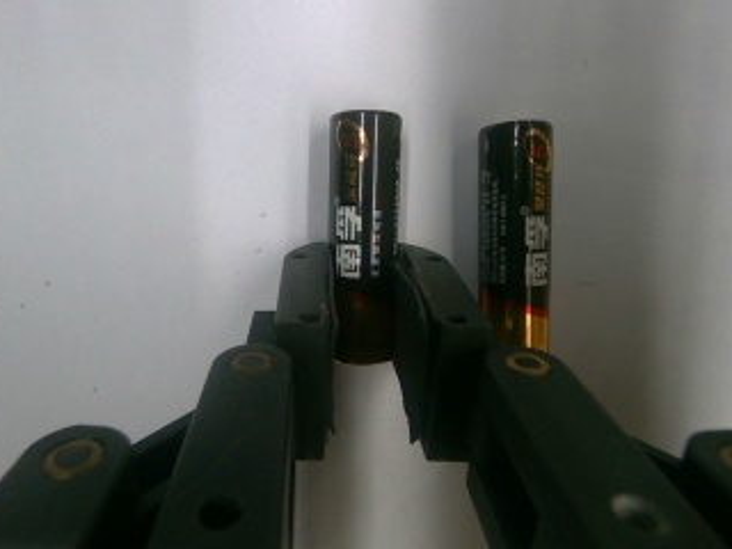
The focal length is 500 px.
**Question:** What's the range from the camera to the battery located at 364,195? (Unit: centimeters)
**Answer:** around 8.3 centimeters

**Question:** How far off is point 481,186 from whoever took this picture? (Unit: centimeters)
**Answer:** around 10.2 centimeters

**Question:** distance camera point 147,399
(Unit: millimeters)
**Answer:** around 108 millimeters

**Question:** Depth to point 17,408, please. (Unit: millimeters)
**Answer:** around 105 millimeters

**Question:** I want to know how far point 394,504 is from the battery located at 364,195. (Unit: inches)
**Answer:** around 3.0 inches

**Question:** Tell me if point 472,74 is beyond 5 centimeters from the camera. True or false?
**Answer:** true

